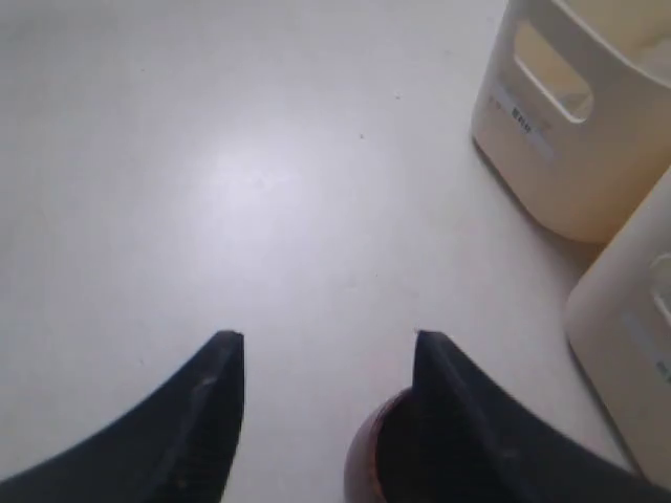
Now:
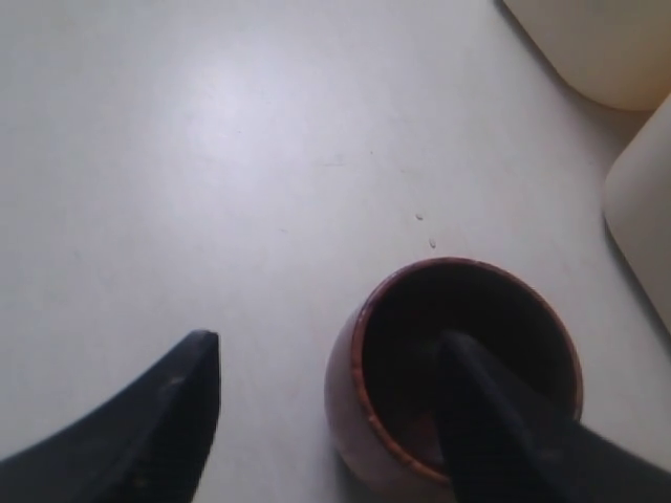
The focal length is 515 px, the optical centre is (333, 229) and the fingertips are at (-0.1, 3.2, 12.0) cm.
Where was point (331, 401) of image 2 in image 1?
[351, 491]
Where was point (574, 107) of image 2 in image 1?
[540, 239]
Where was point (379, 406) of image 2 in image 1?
[390, 499]
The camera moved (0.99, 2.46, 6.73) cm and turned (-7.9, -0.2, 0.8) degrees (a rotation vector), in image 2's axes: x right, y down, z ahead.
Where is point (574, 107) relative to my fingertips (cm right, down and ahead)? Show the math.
Match in image 1: (540, 239)
Lens distortion: small
Corrected for the turn = (540, 239) rotated by (7.9, 0.2, -0.8) degrees = (543, 165)
Parallax in y = 165 - 107 = 58 px
Pixels from centre = 165 - 229 = -64 px
Depth = (focal length * move down - pixels from centre * move ahead) / parallax = (515 * 2.46 - (-64) * 6.73) / 58 = (1266.9 - (-430.72)) / 58 = 1697.62 / 58 = 29.3 cm
Right of the camera ~ 13.5 cm
Down from the camera ~ -6.9 cm
From the fingertips = (right, down, depth) - fingertips = (13.5, -6.9, 29.3) - (-0.1, 3.2, 12.0) = (13.6, -10.1, 17.3) cm
Is that point where the fingertips would close? no
